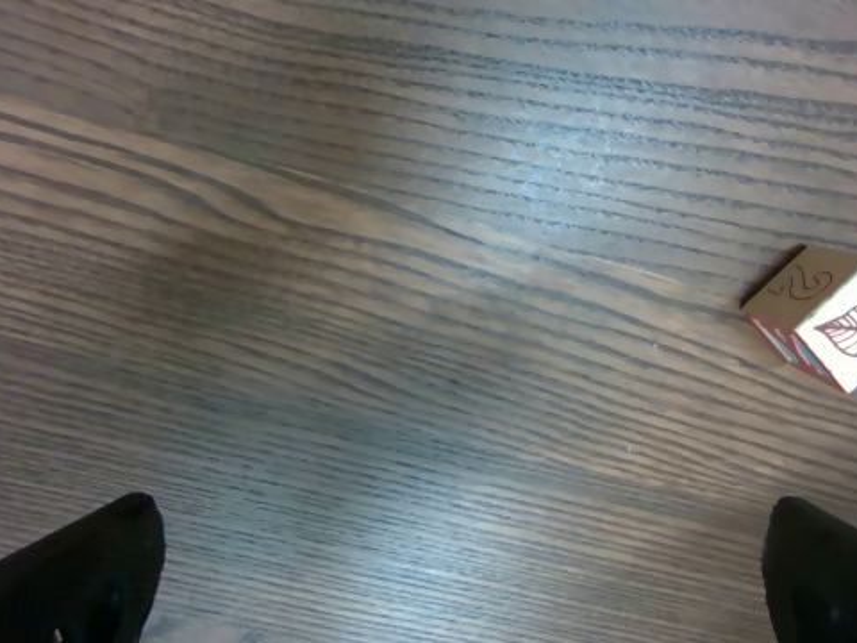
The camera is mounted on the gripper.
Along the approach direction, how far must the gripper still advance to reach the white-faced block at <836, 315>? Answer in a sentence. Counting only the direction the gripper points, the white-faced block at <836, 315> is ahead of the jaw tips by 3.1 inches.
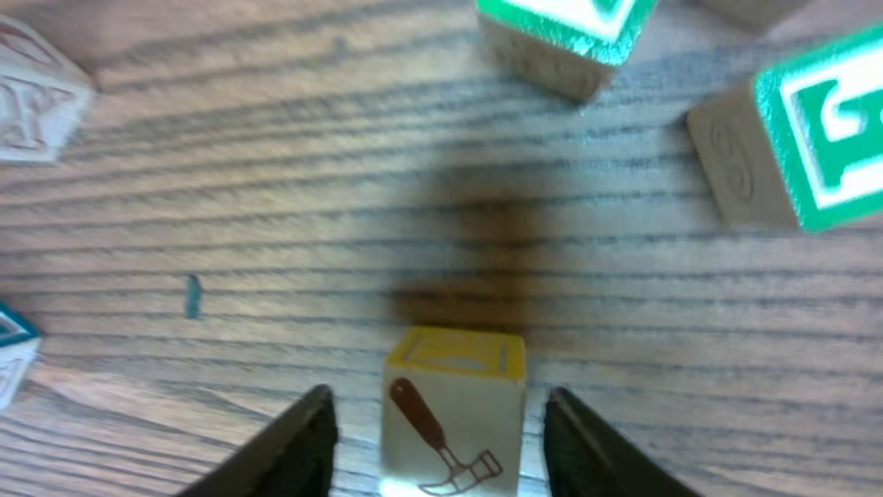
Along the approach direction, how far must the gripper still advance to reach the umbrella-marked cube at <787, 133>? Answer in a sentence. Counting only the direction the gripper points, the umbrella-marked cube at <787, 133> is ahead of the jaw tips by 0.2 inches.
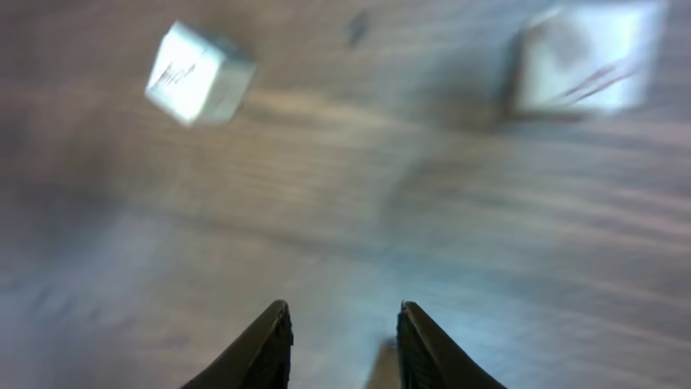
Along the approach direction, how far must the gripper still advance to reach the white-faced block at <202, 71>? Answer in a sentence. Counting only the direction the gripper points, the white-faced block at <202, 71> is ahead of the jaw tips by 3.4 inches.
